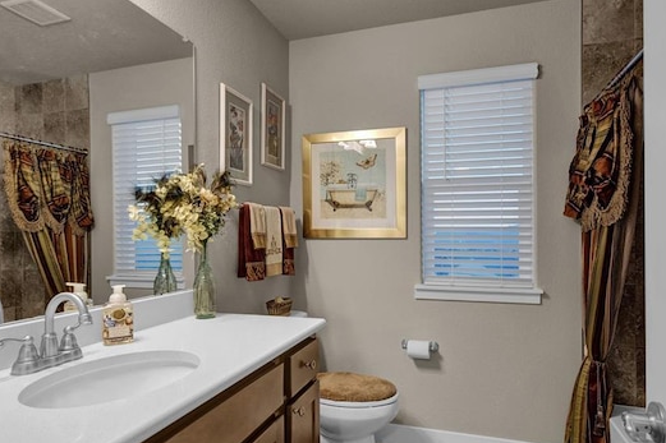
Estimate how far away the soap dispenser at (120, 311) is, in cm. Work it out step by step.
Endpoints: (118, 284), (118, 344)
Physical span ≈ 18.9 cm
Apparent span = 344 - 284 = 60 px
Focal length ≈ 430 px
Depth = focal length * physical span / apparent span = 430 * 18.9 / 60 = 135.4 cm
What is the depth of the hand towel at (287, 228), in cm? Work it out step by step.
Endpoints: (287, 207), (291, 248)
Physical span ≈ 24.8 cm
Apparent span = sqrt((291 - 287)^2 + (248 - 207)^2) = 41 px
Depth = focal length * physical span / apparent span = 430 * 24.8 / 41 = 260.1 cm
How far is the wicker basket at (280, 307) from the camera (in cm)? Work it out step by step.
Endpoints: (265, 305), (292, 305)
Physical span ≈ 15.4 cm
Apparent span = 292 - 265 = 27 px
Depth = focal length * physical span / apparent span = 430 * 15.4 / 27 = 245.3 cm
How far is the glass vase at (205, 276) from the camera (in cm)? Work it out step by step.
Endpoints: (206, 242), (212, 318)
Physical span ≈ 31.8 cm
Apparent span = sqrt((212 - 206)^2 + (318 - 242)^2) = 76 px
Depth = focal length * physical span / apparent span = 430 * 31.8 / 76 = 179.9 cm
